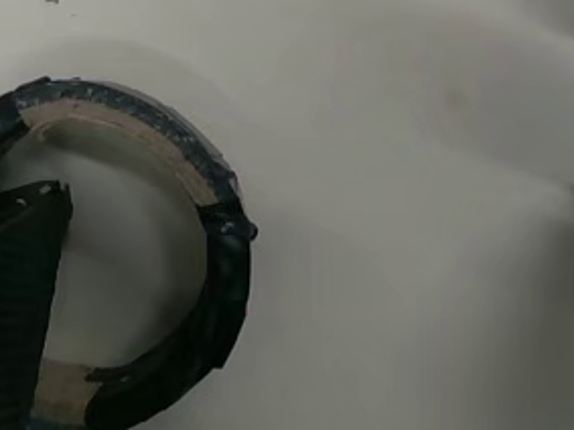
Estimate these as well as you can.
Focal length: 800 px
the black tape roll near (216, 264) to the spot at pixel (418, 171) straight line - 3 centimeters
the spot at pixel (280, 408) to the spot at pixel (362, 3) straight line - 5 centimeters
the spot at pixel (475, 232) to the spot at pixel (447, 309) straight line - 1 centimeter
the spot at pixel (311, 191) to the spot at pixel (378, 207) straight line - 1 centimeter
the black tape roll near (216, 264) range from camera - 10 centimeters
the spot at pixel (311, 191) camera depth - 10 centimeters
